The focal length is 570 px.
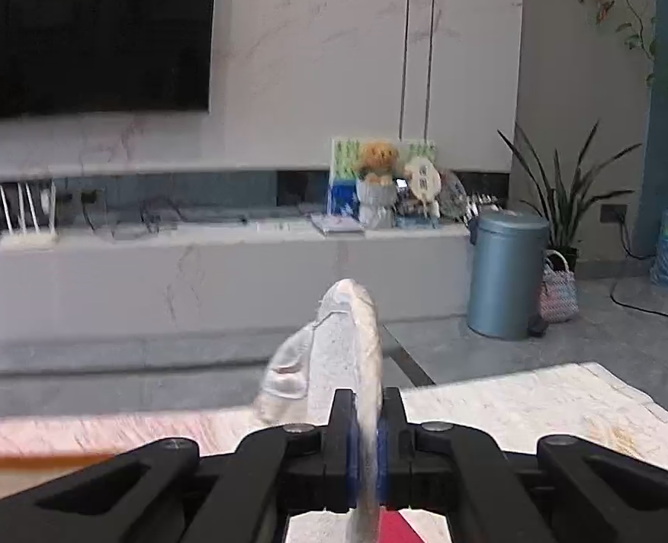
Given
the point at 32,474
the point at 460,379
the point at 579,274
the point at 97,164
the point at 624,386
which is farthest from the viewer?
the point at 579,274

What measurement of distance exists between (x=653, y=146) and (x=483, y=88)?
0.972m

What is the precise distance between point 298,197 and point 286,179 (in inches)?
3.09

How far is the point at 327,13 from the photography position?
183.7 centimetres

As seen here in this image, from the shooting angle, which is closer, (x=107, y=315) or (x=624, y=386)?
(x=624, y=386)

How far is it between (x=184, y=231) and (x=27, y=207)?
555mm

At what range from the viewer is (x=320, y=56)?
1.878 meters

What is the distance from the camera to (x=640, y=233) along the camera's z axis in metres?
2.486

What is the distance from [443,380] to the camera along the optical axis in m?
1.565

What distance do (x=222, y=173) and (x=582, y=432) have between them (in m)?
1.596

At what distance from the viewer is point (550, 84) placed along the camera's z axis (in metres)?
2.135

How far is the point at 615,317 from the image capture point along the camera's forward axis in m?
2.036

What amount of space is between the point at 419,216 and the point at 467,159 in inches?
13.14

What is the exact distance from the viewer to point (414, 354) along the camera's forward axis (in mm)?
1735

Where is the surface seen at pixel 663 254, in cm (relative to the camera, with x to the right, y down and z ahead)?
(158.2, -8.1, 242.6)

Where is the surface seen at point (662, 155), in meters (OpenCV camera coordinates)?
(1.564, -0.556, 2.376)

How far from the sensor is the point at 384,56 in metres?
1.934

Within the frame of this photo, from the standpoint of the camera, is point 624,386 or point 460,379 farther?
point 460,379

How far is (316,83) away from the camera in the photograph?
190.7 cm

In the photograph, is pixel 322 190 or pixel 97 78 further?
pixel 322 190

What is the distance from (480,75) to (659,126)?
3.344 ft

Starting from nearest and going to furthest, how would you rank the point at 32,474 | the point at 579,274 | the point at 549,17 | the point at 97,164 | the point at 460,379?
the point at 32,474, the point at 460,379, the point at 97,164, the point at 549,17, the point at 579,274

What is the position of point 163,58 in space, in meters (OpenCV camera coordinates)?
(-0.540, -0.662, 1.648)
